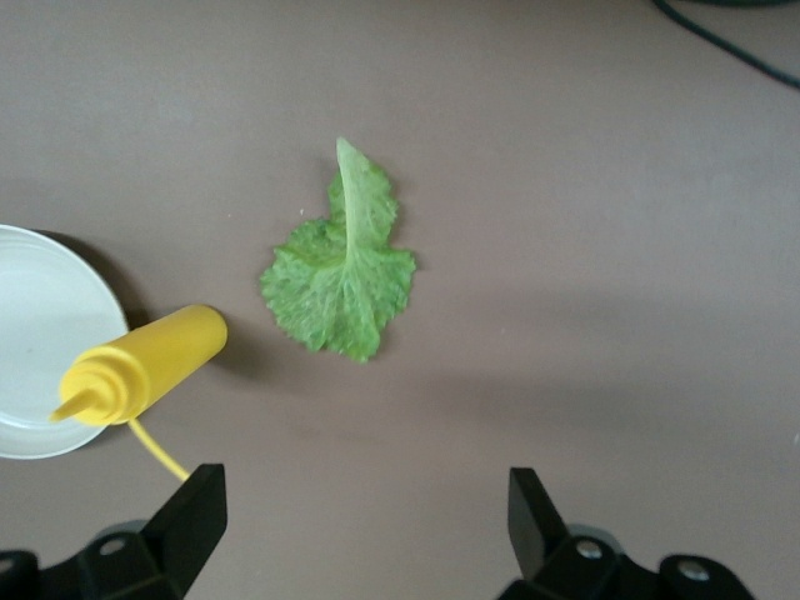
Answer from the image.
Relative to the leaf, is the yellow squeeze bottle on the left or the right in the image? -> left
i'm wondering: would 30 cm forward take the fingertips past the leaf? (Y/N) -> Y
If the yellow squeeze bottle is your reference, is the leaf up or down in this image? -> up
